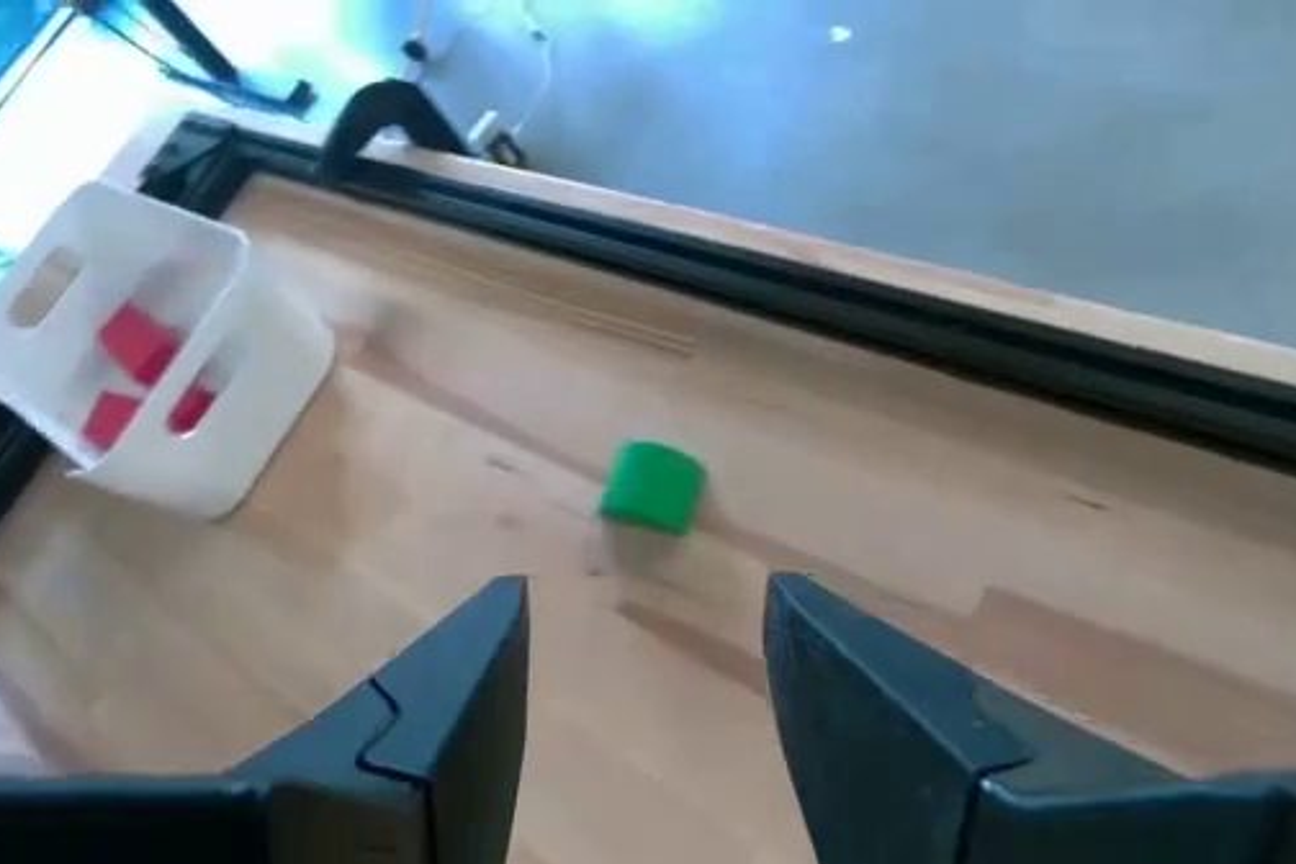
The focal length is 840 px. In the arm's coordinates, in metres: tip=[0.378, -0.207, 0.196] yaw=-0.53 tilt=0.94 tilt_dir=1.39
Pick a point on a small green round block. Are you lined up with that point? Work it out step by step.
Small green round block: at (654, 484)
Where the gripper would land if lowered vertically: (877, 794)
Error right in the picture ≈ -0.063 m
Error up in the picture ≈ 0.116 m
Picture right, in the arm's axes = (cos(yaw), sin(yaw)) = (cos(-0.53), sin(-0.53)) = (0.863, -0.506)
Picture up, in the arm's axes = (-sin(yaw), cos(yaw)) = (0.506, 0.863)
Move = error right × picture right + error up × picture up = -0.063 × (0.863, -0.506) + 0.116 × (0.506, 0.863) = (0.004, 0.132) m
Target = tip + move = (0.378, -0.207) + (0.004, 0.132) = (0.382, -0.075) m
Length of the move = √(0.004² + 0.132²) = 0.132 m
Lined up (within 0.02 m)? 0.132 ≥ 0.02, so no
